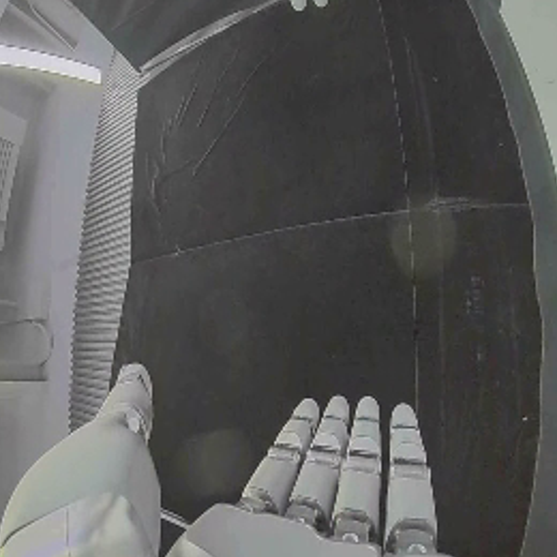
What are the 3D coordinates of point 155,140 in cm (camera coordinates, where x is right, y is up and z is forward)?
(-47.4, 46.3, 107.1)

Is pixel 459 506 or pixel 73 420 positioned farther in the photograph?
pixel 73 420

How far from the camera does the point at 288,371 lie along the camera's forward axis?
2.526 ft

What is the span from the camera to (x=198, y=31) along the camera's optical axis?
109.0 cm

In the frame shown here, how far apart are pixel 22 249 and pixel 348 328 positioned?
1.63 meters

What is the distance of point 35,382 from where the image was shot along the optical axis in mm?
1111

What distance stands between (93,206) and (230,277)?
813 mm

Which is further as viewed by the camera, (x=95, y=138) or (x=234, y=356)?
(x=95, y=138)

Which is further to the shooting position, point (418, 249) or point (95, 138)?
point (95, 138)

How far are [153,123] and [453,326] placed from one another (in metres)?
1.20

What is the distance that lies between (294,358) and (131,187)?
0.85 metres

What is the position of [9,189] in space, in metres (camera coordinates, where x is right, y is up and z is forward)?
(-1.463, 0.483, 1.169)

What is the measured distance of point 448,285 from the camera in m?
0.69

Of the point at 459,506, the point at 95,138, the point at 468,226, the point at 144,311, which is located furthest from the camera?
the point at 95,138

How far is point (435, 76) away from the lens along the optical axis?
0.78m

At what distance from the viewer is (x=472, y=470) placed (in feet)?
1.90

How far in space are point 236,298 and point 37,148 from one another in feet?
5.10

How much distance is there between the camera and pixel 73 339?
3.567ft

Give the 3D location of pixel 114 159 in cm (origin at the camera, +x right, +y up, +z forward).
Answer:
(-71.6, 46.1, 115.7)

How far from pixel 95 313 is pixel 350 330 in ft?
3.28

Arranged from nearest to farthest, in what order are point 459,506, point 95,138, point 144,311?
point 459,506 < point 144,311 < point 95,138

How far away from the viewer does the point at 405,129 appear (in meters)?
0.78

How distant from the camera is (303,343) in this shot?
2.533 ft
